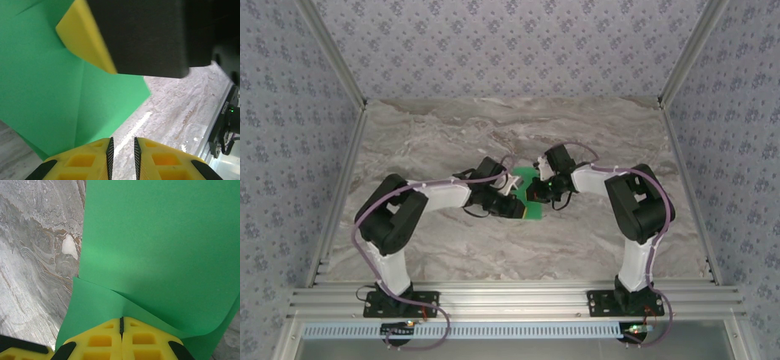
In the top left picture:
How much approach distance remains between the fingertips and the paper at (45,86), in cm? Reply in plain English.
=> Something like 0.8 cm.
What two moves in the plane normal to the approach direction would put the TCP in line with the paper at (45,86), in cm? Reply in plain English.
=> That's 4.6 cm left and 3.7 cm up.
